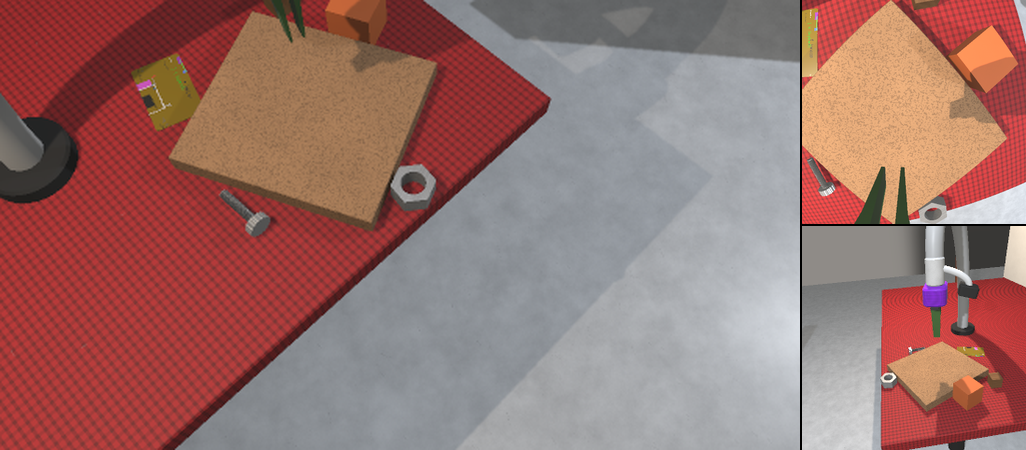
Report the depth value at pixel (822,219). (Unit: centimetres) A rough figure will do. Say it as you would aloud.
Twenty-seven centimetres.
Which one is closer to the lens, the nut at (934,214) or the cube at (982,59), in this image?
The cube.
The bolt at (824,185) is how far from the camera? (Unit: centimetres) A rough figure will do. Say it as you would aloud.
Twenty-four centimetres.
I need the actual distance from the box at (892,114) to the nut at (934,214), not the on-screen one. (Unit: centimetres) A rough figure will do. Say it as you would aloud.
Seventeen centimetres.
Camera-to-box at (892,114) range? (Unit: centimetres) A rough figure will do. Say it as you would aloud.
Twenty-one centimetres.
